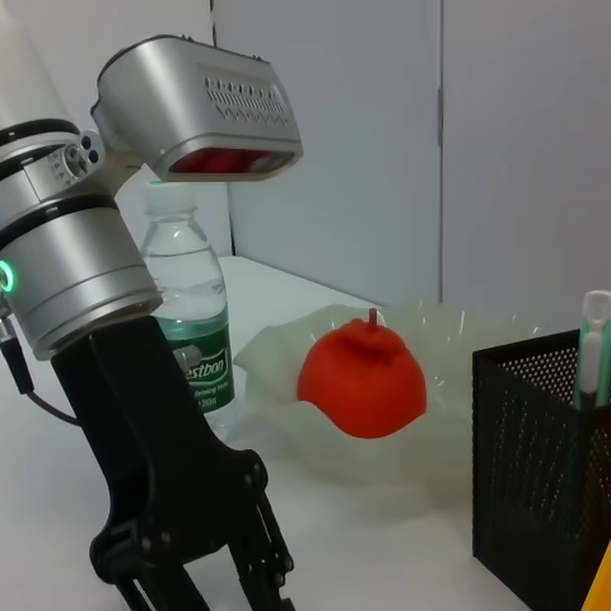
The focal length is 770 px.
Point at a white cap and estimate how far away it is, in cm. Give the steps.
Location: (167, 197)
Opposite edges: (145, 197), (194, 197)
Span in pixels = 194 - 145 = 49 px
Actual span ~ 3.0 cm
Distance = focal length * actual span / span in pixels = 770 * 3.0 / 49 = 47.1 cm
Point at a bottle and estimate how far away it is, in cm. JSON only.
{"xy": [178, 253], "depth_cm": 48.5}
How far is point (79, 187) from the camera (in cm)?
29.7
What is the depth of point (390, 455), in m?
0.44
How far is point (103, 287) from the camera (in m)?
0.29
